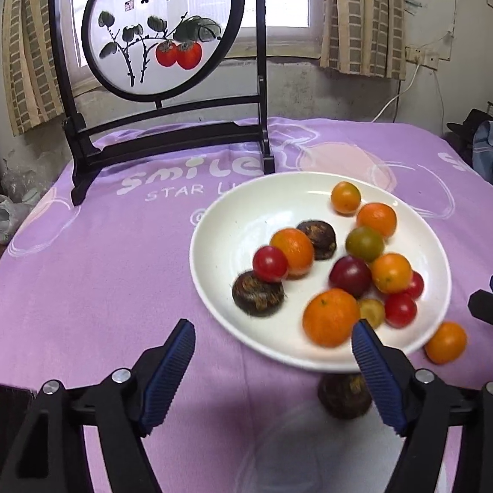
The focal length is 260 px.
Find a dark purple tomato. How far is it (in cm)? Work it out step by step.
Location: (350, 276)
Edge pixels: (332, 267), (371, 285)
Size in the image = √((371 − 332)² + (285 − 267)²) = 43 px
Real size ≈ 3.6 cm
Depth = focal length × real size / size in the image = 260 × 3.6 / 43 = 21.8 cm
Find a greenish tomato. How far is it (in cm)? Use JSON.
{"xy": [364, 244], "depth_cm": 23.7}
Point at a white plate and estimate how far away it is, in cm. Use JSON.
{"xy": [233, 215], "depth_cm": 29.1}
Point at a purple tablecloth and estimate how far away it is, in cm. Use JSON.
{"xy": [84, 274], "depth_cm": 25.0}
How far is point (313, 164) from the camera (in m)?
0.399
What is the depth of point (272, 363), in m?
0.195
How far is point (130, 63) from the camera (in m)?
0.294
